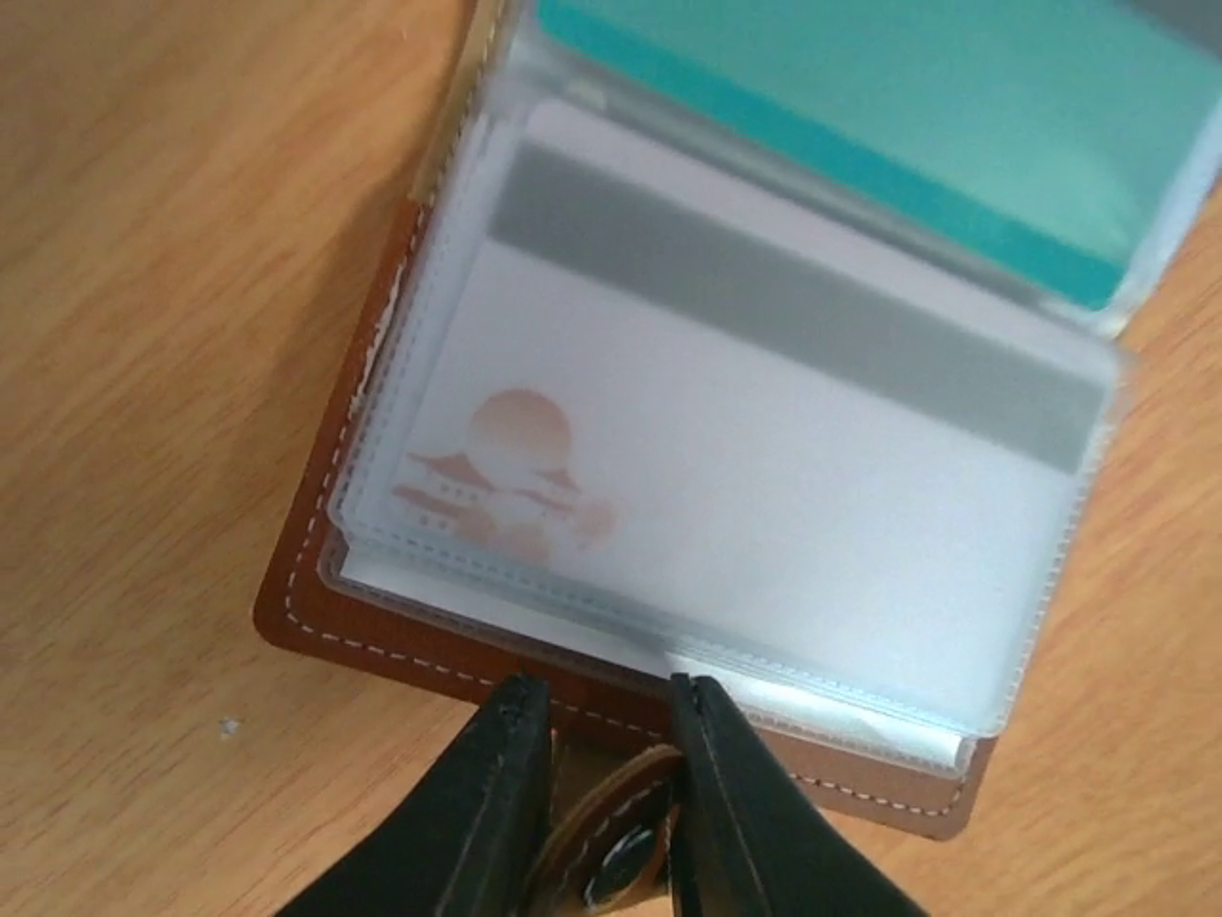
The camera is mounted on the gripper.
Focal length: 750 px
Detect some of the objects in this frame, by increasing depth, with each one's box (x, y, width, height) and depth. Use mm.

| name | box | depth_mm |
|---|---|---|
| teal card | [538, 0, 684, 311] | 94 |
| white card | [336, 105, 762, 629] | 98 |
| brown leather card wallet | [254, 0, 739, 839] | 100 |

